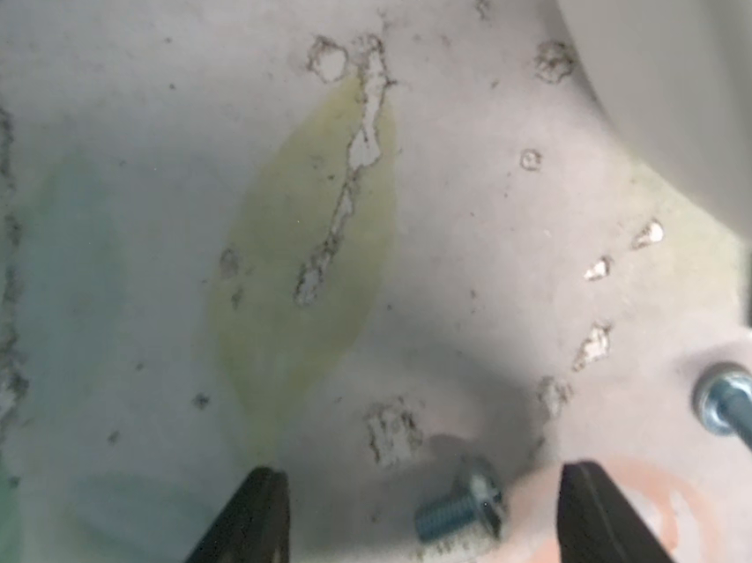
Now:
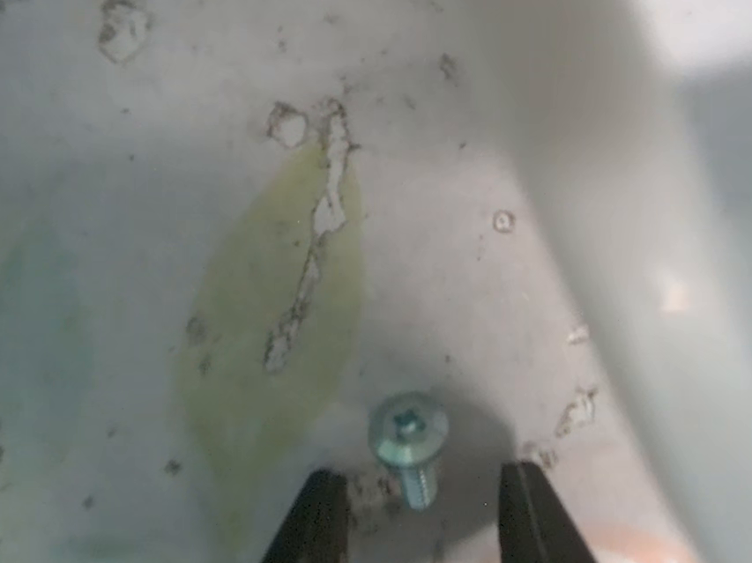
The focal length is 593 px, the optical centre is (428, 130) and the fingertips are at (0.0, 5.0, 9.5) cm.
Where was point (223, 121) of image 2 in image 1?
[264, 53]
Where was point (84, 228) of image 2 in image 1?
[121, 157]
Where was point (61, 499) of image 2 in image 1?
[86, 434]
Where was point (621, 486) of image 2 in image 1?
[632, 420]
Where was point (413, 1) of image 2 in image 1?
out of view
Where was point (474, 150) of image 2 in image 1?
[506, 88]
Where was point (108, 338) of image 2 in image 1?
[141, 269]
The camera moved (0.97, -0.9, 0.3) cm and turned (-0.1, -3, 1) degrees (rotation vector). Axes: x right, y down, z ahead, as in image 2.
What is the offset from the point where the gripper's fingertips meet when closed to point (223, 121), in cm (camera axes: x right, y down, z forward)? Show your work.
In image 1: (264, 53)
Lens distortion: small
Without the rotation = (264, 53) rotated by (0.1, 3, -1) degrees = (296, 56)
Shift in x = 296 - 223 = 73 px
Pixels from centre = 296 - 428 = -132 px
Depth = (focal length · move right - pixels from centre · move ahead) / shift = (593 · 0.97 - (-132) · 0.3) / 73 = (575.21 - (-39.6)) / 73 = 614.81 / 73 = 8.4 cm
Right of the camera = (x - centre x) · depth / focal length = (223 - 428) · 8.4 / 593 = -2.9 cm
Down from the camera = (y - centre y) · depth / focal length = (121 - 130) · 8.4 / 593 = -0.1 cm
From the fingertips = (right, down, depth) - fingertips = (-2.9, -0.1, 8.4) - (0.0, 5.0, 9.5) = (-2.9, -5.1, -1.1) cm
Between the fingers? no
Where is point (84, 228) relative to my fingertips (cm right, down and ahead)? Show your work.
In image 1: (121, 157)
Lens distortion: small
Without the rotation = (121, 157) rotated by (0.1, 3, -1) degrees = (160, 160)
Shift in x = 160 - 84 = 76 px
Pixels from centre = 160 - 428 = -268 px
Depth = (focal length · move right - pixels from centre · move ahead) / shift = (593 · 0.97 - (-268) · 0.3) / 76 = (575.21 - (-80.4)) / 76 = 655.61 / 76 = 8.6 cm
Right of the camera = (x - centre x) · depth / focal length = (84 - 428) · 8.6 / 593 = -5.0 cm
Down from the camera = (y - centre y) · depth / focal length = (228 - 130) · 8.6 / 593 = 1.4 cm
From the fingertips = (right, down, depth) - fingertips = (-5.0, 1.4, 8.6) - (0.0, 5.0, 9.5) = (-5.0, -3.6, -0.9) cm
Between the fingers? no
